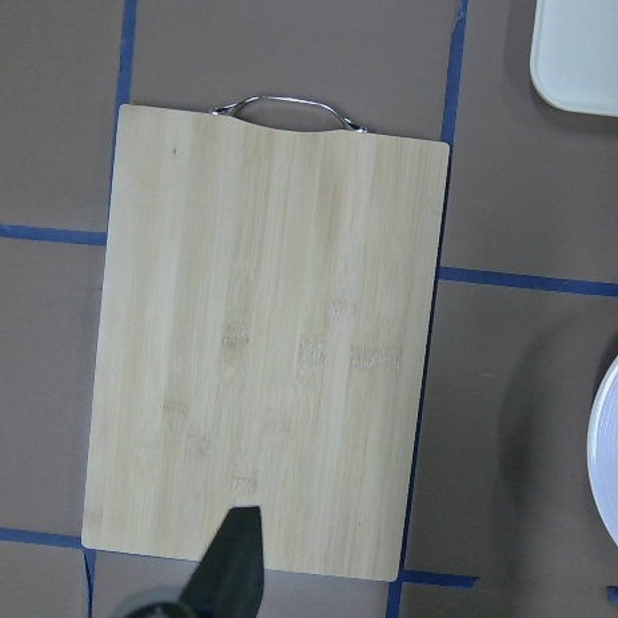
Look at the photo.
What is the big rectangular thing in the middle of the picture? A wooden cutting board
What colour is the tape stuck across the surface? The tape is blue.
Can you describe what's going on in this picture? A light wooden cutting board with a metal handle lies on a grey-brown surface marked into a grid with strips of tape. Parts of two white objects show at the right side, one with a rounded corner at the top and one with a curved rim lower down. A dark gripper finger pokes in from the bottom edge.
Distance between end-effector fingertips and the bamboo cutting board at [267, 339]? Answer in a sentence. Measured at the fingertips, my distance to the bamboo cutting board at [267, 339] is 12.6 in.
